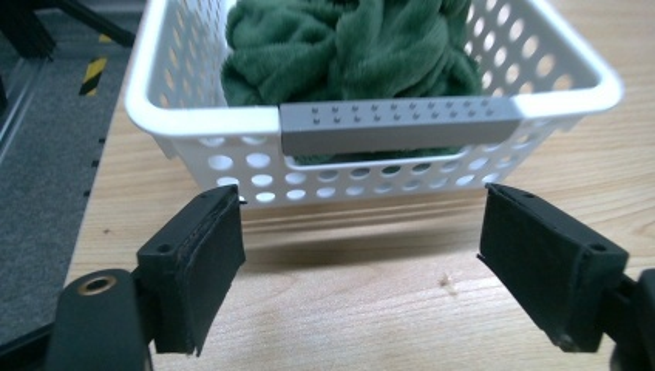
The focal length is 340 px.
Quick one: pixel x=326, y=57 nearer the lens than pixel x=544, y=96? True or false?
False
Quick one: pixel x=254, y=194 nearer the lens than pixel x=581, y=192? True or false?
True
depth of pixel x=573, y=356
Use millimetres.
142
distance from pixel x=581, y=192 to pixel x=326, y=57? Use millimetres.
161
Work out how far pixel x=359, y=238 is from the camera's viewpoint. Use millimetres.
166
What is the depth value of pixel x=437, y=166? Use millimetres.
150
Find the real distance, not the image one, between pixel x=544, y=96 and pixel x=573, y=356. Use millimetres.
111
